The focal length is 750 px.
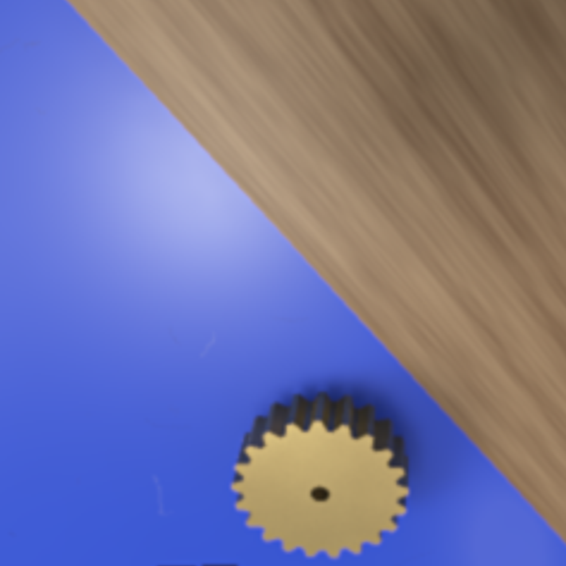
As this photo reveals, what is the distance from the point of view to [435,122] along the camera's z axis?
173 millimetres

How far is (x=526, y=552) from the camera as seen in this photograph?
22.3cm

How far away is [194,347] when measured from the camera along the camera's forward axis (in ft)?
0.68

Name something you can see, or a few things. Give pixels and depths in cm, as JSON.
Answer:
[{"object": "gear", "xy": [321, 476], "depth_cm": 20.1}]

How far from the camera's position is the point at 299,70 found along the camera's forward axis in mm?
173

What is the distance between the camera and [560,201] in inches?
6.94

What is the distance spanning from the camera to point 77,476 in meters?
0.23
